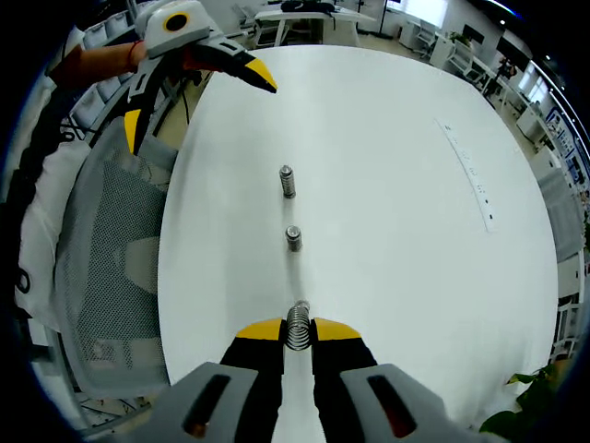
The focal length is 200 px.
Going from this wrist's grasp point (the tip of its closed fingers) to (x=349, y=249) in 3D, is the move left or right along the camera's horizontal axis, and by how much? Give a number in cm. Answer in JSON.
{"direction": "right", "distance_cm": 6.1}

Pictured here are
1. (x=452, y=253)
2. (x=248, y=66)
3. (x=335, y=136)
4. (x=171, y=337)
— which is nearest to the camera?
(x=248, y=66)

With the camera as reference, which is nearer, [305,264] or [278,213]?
[305,264]

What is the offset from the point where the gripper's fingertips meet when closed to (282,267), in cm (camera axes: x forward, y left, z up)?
(11.0, 2.4, 1.4)

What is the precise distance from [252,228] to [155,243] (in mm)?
192

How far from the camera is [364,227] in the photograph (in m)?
0.249

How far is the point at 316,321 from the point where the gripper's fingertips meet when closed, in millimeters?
28

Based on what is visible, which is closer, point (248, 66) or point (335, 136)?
point (248, 66)

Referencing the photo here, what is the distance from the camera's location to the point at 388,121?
0.319m

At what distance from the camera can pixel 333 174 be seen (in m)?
0.277

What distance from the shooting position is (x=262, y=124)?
1.047 feet

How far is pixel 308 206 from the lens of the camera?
0.261m

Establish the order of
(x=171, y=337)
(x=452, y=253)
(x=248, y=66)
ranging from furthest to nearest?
(x=452, y=253), (x=171, y=337), (x=248, y=66)

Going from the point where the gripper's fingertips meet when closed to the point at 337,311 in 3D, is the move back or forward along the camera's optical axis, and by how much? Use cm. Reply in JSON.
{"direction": "forward", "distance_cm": 9.0}

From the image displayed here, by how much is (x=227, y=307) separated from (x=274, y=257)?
89 mm

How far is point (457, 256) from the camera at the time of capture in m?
0.228

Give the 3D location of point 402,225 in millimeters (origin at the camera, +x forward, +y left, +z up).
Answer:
(248, -147, 4)

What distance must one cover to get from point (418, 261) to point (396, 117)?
0.298 metres

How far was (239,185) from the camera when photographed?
27.5 centimetres

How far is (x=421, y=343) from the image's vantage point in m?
0.192

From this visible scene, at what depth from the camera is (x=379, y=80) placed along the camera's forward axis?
37.9cm

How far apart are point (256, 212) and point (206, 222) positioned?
0.250 ft

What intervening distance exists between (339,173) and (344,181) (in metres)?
0.014

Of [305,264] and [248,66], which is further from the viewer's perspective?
[305,264]

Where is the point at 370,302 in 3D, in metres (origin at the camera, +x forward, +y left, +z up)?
(0.217, -0.088, -0.091)

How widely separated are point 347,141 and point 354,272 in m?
0.213

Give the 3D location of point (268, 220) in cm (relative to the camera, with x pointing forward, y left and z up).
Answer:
(25.6, 4.0, 1.1)
